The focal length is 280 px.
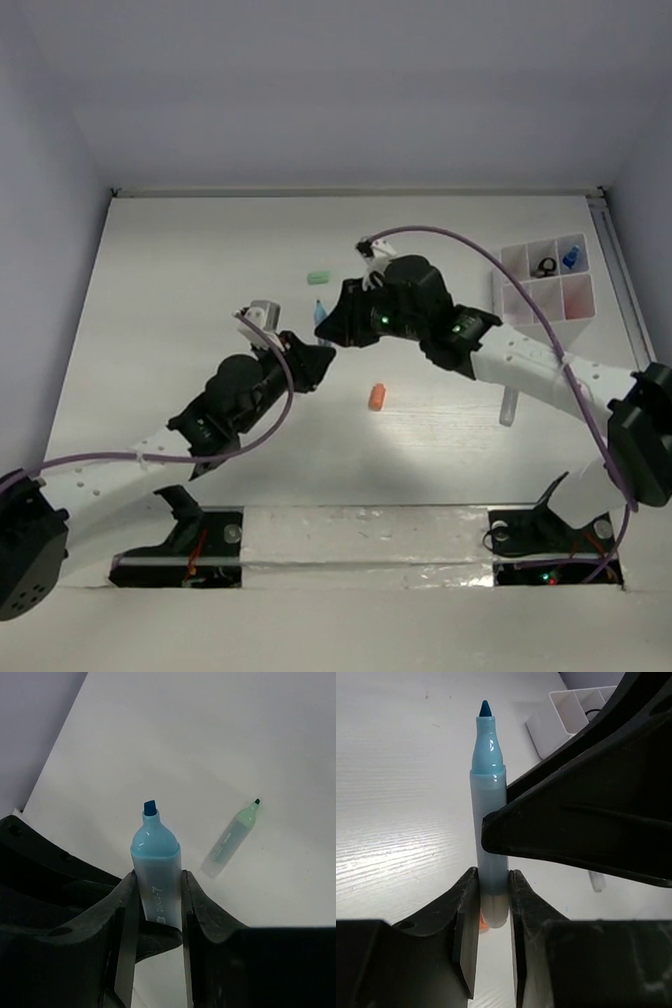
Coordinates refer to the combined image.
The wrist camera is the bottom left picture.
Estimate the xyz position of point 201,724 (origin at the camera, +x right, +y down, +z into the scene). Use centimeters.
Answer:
(4.3, -14.9, 35.9)

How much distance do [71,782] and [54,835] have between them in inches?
4.23

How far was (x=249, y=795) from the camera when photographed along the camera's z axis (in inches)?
12.23

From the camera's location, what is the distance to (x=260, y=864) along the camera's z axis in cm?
29.6

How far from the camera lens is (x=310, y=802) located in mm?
272

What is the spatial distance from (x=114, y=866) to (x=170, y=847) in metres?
0.318

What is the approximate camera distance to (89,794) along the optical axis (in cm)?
48.4

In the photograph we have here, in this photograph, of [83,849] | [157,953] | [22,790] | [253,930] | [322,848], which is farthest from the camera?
[22,790]

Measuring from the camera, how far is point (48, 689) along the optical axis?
1.720ft

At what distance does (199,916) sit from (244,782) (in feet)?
0.846

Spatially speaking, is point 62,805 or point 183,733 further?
point 62,805

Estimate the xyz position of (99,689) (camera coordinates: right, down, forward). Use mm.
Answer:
(-123, -272, 498)

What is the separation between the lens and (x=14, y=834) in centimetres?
16.6

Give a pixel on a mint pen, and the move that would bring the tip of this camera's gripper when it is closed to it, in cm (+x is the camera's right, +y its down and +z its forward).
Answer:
(231, 840), offset (7.4, -2.0, 15.9)

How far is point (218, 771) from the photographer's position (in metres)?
0.337

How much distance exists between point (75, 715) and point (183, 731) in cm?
27.4

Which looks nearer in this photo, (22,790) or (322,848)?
(322,848)

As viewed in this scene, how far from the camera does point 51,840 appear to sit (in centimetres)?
54.1
